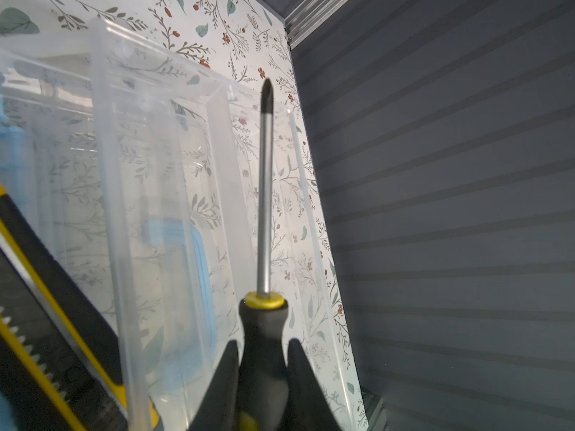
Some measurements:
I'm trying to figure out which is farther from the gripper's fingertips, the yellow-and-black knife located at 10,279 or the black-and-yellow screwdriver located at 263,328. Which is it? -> yellow-and-black knife
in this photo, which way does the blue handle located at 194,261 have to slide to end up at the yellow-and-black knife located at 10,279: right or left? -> left
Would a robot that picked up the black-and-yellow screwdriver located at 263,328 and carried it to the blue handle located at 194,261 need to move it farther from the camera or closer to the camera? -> farther
